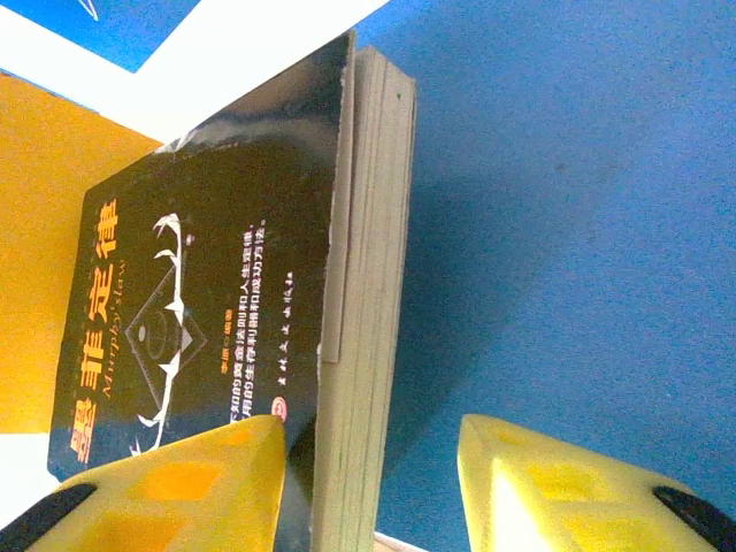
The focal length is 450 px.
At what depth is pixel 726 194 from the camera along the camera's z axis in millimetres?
90

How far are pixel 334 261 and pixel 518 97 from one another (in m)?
0.08

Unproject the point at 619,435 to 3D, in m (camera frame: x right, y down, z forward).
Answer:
(0.053, 0.033, 0.094)

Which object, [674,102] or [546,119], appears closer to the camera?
[674,102]

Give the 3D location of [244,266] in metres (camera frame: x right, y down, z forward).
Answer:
(-0.032, -0.003, 0.120)

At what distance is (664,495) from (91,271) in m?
0.25

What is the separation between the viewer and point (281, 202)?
0.11 metres

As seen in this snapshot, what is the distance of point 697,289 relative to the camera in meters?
0.09

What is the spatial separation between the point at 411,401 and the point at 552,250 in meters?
0.06

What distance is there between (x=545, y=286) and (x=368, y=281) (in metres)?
0.05

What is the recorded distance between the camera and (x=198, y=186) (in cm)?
14.8

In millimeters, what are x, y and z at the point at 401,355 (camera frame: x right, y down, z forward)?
(11, 25, 140)

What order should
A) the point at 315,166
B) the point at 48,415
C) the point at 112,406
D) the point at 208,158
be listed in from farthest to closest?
the point at 48,415
the point at 112,406
the point at 208,158
the point at 315,166

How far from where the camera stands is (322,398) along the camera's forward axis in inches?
3.64

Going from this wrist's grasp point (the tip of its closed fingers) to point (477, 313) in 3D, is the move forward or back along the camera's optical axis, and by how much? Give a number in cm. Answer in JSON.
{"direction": "forward", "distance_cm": 3.0}

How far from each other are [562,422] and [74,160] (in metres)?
0.30

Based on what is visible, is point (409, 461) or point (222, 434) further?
point (409, 461)

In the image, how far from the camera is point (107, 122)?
29.2 cm

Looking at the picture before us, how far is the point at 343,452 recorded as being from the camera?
0.09 metres

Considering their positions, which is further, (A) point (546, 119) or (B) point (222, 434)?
(A) point (546, 119)

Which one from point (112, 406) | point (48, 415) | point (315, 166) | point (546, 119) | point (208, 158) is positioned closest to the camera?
point (315, 166)

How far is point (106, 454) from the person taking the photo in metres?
0.17

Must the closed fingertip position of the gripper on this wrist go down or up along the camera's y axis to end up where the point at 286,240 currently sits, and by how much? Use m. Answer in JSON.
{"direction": "up", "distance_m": 0.042}

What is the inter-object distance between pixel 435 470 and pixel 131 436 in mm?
109

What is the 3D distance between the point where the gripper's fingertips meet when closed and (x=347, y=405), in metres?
0.008

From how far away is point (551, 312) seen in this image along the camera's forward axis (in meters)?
0.11

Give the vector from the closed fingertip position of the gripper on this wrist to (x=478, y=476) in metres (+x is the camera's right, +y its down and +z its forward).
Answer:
(0.018, 0.001, -0.015)
